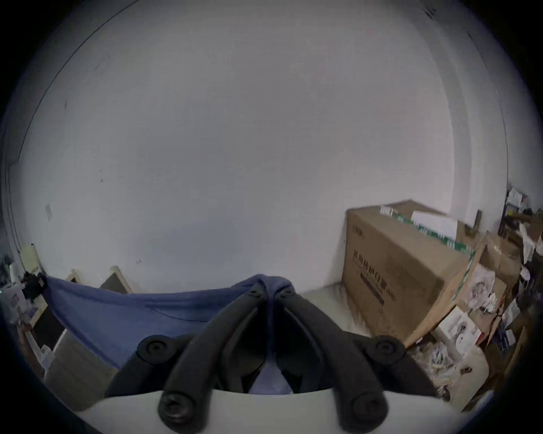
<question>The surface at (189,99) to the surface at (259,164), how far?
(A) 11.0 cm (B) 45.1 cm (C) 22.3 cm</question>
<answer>B</answer>
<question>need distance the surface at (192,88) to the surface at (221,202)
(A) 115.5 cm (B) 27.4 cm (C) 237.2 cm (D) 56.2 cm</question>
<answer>D</answer>
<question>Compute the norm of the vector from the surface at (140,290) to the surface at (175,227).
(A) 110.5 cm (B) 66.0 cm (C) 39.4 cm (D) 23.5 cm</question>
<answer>B</answer>
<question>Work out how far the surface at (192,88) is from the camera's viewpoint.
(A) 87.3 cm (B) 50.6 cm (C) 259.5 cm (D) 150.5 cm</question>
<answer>B</answer>
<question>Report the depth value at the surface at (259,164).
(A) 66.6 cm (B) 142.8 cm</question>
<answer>A</answer>
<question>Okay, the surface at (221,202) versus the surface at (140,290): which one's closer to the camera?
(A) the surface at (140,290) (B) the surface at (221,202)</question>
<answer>B</answer>
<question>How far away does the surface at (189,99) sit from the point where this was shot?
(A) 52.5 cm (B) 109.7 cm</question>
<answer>A</answer>
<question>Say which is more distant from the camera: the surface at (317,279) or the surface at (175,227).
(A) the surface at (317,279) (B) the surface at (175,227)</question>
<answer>A</answer>
